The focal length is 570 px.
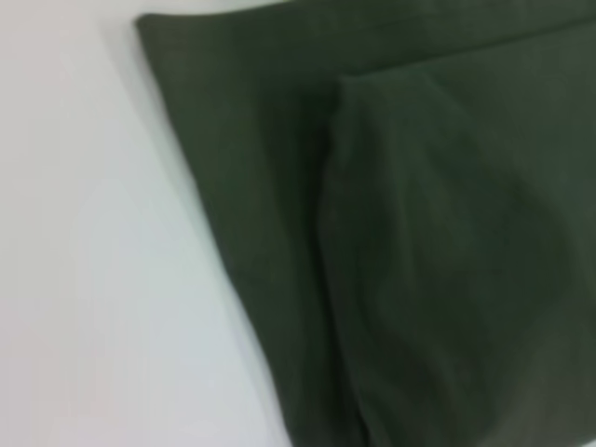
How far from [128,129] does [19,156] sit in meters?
0.04

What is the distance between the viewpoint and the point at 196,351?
0.21 metres

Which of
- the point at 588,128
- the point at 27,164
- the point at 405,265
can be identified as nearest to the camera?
the point at 27,164

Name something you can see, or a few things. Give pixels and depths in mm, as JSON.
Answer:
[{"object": "shirt", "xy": [419, 233], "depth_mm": 248}]

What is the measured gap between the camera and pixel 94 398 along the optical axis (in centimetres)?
20.0

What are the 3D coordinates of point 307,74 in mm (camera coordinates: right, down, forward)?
(7, -68, 254)

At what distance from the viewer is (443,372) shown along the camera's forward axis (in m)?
0.24

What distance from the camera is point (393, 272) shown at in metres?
0.24

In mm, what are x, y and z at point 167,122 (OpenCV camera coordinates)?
(-50, -42, 230)

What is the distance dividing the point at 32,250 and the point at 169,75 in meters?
0.09

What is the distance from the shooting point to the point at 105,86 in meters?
0.22

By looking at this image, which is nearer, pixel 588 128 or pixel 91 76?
pixel 91 76

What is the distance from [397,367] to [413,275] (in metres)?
0.04

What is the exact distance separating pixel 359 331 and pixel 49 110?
5.86 inches

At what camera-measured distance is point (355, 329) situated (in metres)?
0.24

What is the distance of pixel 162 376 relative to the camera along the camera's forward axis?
209 millimetres

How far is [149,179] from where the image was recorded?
8.76 inches

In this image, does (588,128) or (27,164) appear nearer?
(27,164)
